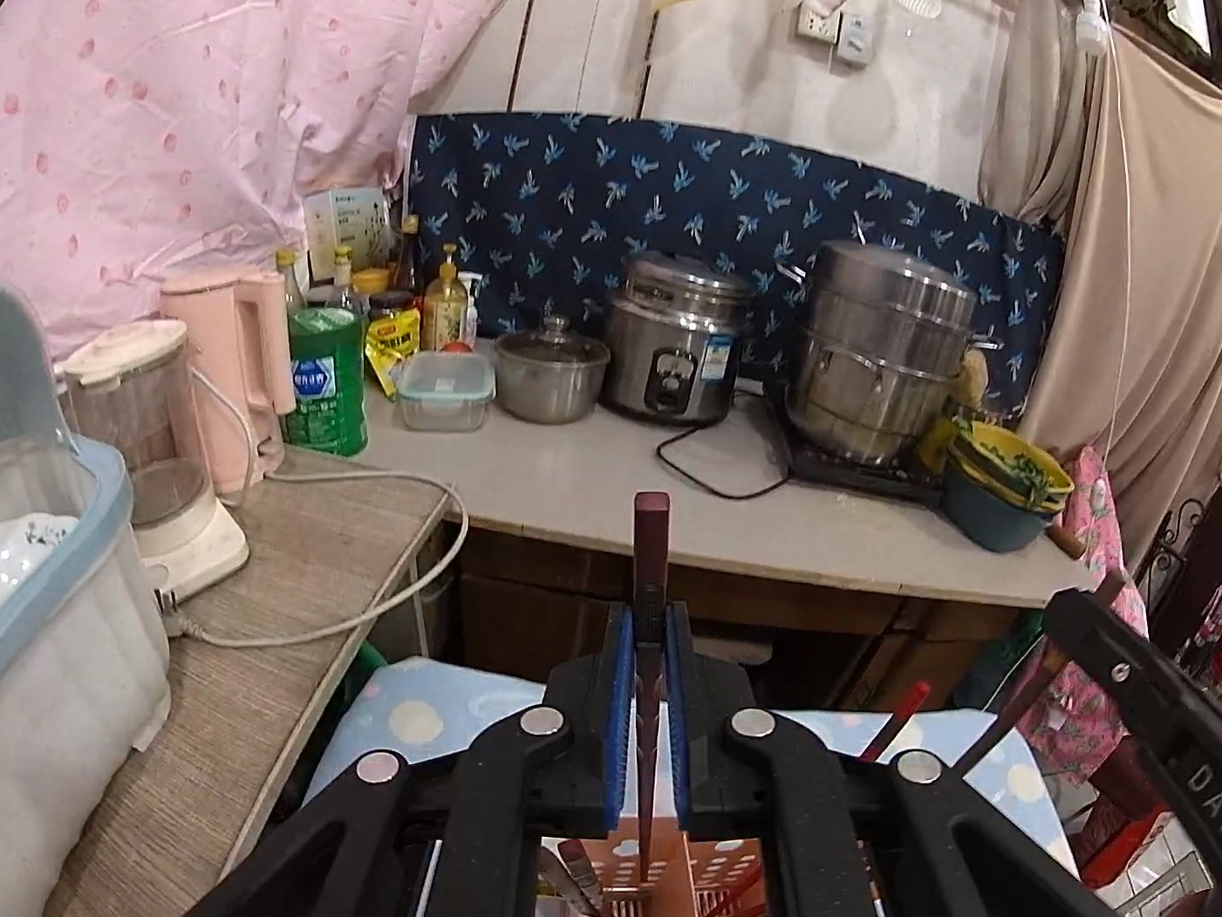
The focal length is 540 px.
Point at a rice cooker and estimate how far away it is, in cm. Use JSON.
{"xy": [678, 314], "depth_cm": 79.9}
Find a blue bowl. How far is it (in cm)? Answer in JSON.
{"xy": [987, 519], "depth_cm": 71.4}
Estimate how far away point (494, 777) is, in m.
0.06
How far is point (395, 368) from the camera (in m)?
0.81
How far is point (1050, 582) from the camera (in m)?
0.68
